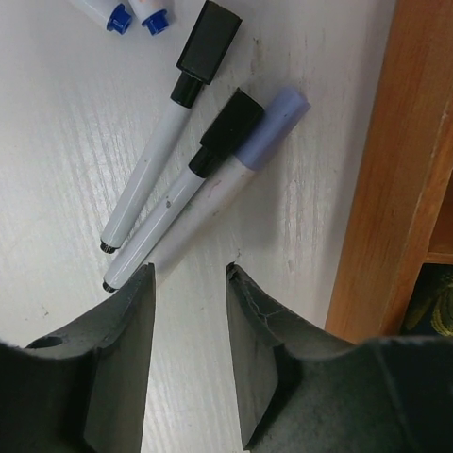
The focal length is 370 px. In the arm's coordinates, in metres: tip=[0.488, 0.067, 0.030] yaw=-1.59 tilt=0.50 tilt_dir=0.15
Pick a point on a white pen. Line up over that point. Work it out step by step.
White pen: pixel (238, 118)
Spot straight below the gripper: (194, 249)
Gap right in the image: about 0.017 m
Gap up in the image: about 0.058 m
Image right, in the arm's axes = (cos(yaw), sin(yaw)) = (cos(-1.59), sin(-1.59)) = (-0.019, -1.000)
Image up, in the arm's axes = (-sin(yaw), cos(yaw)) = (1.000, -0.019)
Move = gap right * image right + gap up * image up = 0.017 * (-0.019, -1.000) + 0.058 * (1.000, -0.019) = (0.058, -0.018) m
Goal = tip + move = (0.488, 0.067) + (0.058, -0.018) = (0.546, 0.049) m
Length of the move = sqrt(0.058^2 + (-0.018)^2) = 0.061 m
Lined up before the move (within 0.02 m)? 0.061 >= 0.02, so no
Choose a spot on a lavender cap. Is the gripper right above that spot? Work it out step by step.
Lavender cap: pixel (288, 108)
Spot straight below the gripper: (194, 249)
Gap right in the image: about 0.035 m
Gap up in the image: about 0.063 m
Image right, in the arm's axes = (cos(yaw), sin(yaw)) = (cos(-1.59), sin(-1.59)) = (-0.019, -1.000)
Image up, in the arm's axes = (-sin(yaw), cos(yaw)) = (1.000, -0.019)
Move = gap right * image right + gap up * image up = 0.035 * (-0.019, -1.000) + 0.063 * (1.000, -0.019) = (0.062, -0.036) m
Goal = tip + move = (0.488, 0.067) + (0.062, -0.036) = (0.550, 0.031) m
Length of the move = sqrt(0.062^2 + (-0.036)^2) = 0.072 m
Lined up (within 0.02 m)? 0.072 >= 0.02, so no
